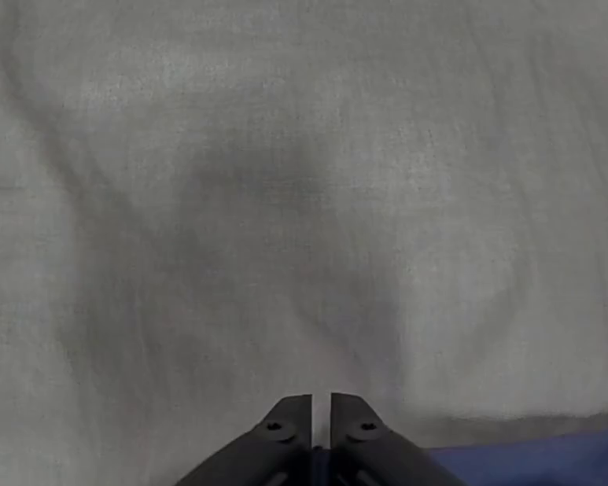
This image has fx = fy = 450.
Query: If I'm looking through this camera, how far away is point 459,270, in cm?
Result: 15.7 centimetres.
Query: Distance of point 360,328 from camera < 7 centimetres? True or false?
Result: False.
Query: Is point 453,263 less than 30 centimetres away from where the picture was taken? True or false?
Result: True.
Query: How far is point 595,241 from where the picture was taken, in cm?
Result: 16.6 centimetres.
